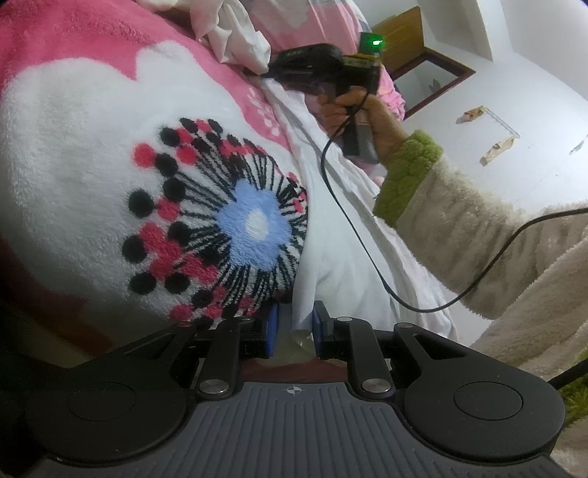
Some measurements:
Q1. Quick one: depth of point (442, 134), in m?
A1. 1.816 m

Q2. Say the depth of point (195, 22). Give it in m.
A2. 0.165 m

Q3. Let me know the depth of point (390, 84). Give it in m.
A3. 0.930 m

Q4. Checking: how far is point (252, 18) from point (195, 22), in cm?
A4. 38.5 cm

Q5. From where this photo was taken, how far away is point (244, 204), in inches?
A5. 4.7 in

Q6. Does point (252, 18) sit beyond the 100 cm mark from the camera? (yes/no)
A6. no

